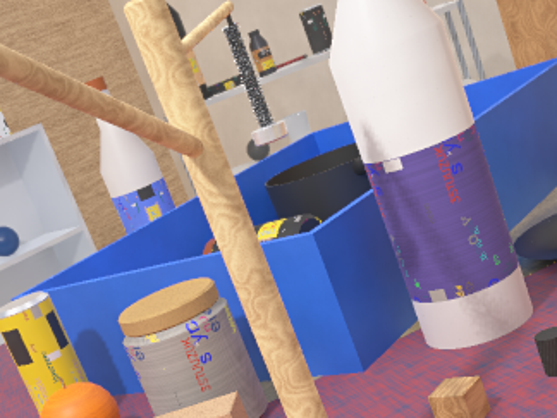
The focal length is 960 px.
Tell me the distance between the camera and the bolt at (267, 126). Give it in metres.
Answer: The camera is 0.624 meters from the bolt at (267, 126).
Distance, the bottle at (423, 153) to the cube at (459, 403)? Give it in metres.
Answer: Straight line: 0.196 meters.
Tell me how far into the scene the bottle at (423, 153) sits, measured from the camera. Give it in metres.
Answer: The bottle at (423, 153) sits about 0.706 meters away.
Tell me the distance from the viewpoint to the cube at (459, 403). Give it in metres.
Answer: The cube at (459, 403) sits about 0.593 meters away.
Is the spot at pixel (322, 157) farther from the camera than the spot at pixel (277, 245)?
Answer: Yes
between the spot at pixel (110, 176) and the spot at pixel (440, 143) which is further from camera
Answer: Probably the spot at pixel (110, 176).
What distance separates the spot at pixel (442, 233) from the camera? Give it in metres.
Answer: Looks like 0.717 meters.
